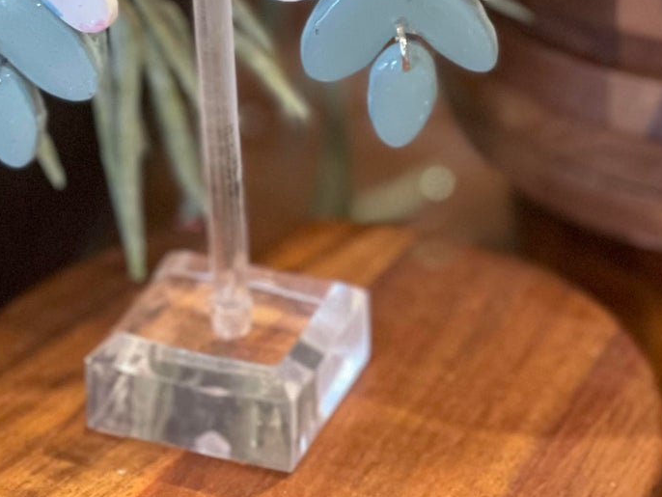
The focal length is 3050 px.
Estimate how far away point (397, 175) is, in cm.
55.4
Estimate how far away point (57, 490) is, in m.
0.403
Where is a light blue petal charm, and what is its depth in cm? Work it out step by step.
Position in the image: (390, 10)
Endpoints: (302, 32), (486, 13)
Apparent span = sqrt((486 - 302)^2 + (32 - 13)^2) = 185 px
Physical span ≈ 2.4 cm
Distance from the camera = focal length * physical span / apparent span = 3050 * 2.4 / 185 = 39.6 cm
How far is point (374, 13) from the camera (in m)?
0.394
